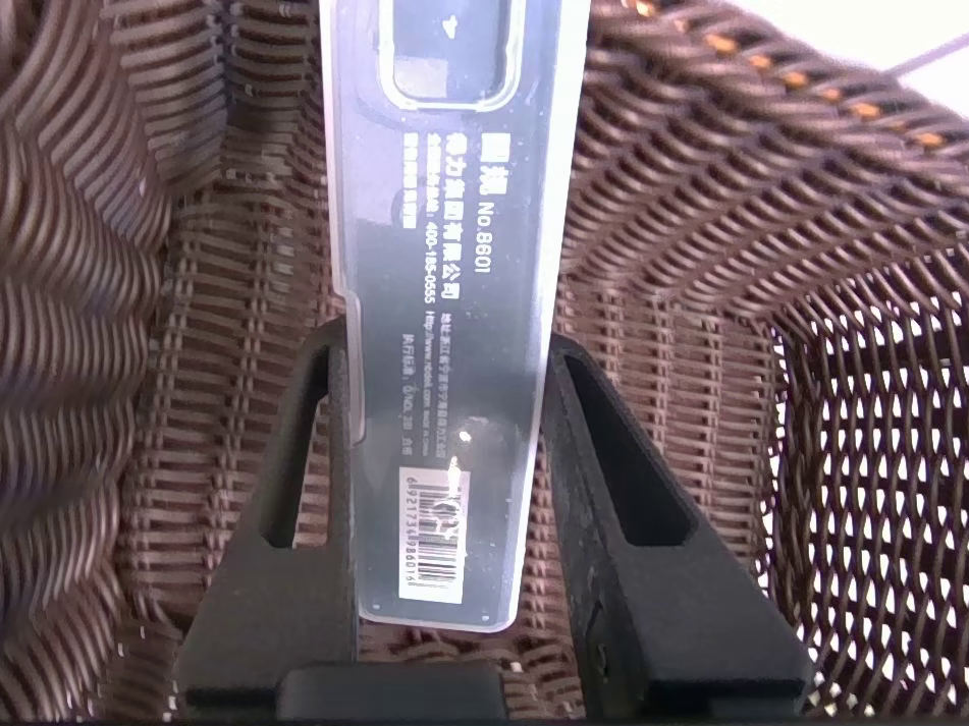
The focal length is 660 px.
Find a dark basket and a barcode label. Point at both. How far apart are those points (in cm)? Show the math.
Dark basket: at (67, 293), depth ≈ 13.2 cm
Barcode label: at (434, 490), depth ≈ 16.8 cm
Difference across the image ≈ 8.9 cm
Depth difference = 16.8 - 13.2 = 3.6 cm
Total distance = sqrt(difference across the image^2 + depth difference^2) = sqrt(8.9^2 + 3.6^2) = 9.6 cm
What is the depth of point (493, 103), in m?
0.122
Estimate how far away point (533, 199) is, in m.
0.131
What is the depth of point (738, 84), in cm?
14.0
